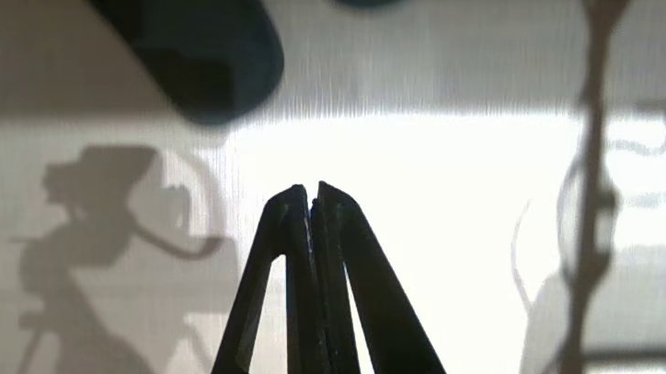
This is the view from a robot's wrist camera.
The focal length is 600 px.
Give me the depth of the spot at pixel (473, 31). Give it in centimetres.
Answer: 41.6 centimetres
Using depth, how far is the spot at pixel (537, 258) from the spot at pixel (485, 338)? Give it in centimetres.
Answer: 7.1 centimetres
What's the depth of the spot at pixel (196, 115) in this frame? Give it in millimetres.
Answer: 391 millimetres
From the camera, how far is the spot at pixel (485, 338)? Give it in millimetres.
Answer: 464 millimetres
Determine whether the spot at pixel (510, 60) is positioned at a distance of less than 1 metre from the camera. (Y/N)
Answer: Y
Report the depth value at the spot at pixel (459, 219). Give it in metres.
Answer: 0.441 metres
